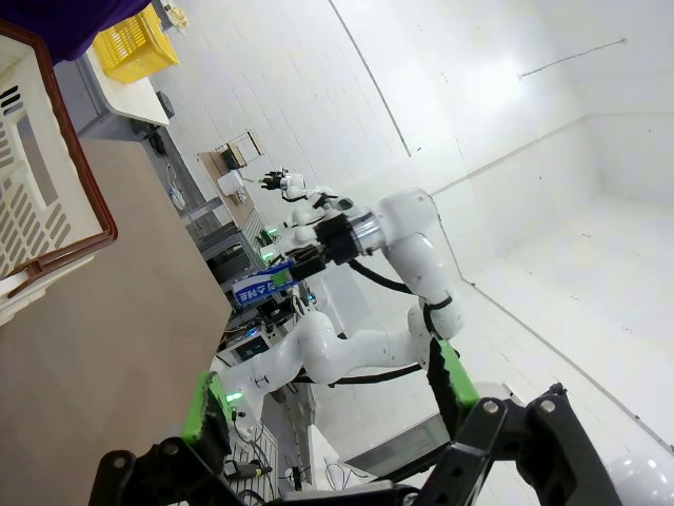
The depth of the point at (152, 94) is 1.3 meters.
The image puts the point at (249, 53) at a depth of 3.8 meters.
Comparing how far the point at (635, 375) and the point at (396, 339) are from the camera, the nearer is the point at (396, 339).
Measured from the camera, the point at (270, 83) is 4.0 meters away.
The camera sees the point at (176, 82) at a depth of 3.8 meters.
